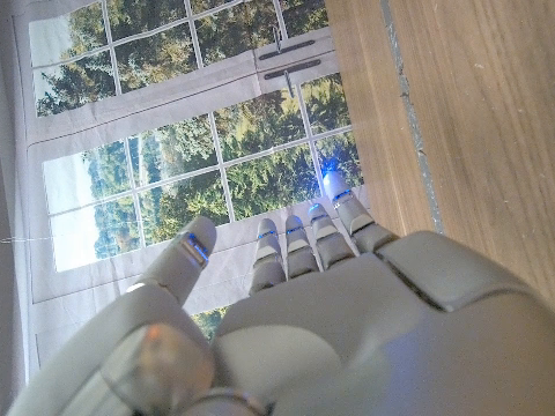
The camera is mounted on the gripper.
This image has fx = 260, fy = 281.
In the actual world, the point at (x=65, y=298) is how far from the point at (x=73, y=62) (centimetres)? around 49.2 centimetres
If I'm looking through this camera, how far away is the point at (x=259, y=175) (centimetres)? around 54.7 centimetres
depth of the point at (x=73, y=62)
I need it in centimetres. around 64.1 centimetres
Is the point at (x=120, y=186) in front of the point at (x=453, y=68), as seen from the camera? no
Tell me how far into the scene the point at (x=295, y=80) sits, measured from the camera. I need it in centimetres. around 55.7 centimetres
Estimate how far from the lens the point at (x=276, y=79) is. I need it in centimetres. around 56.3 centimetres
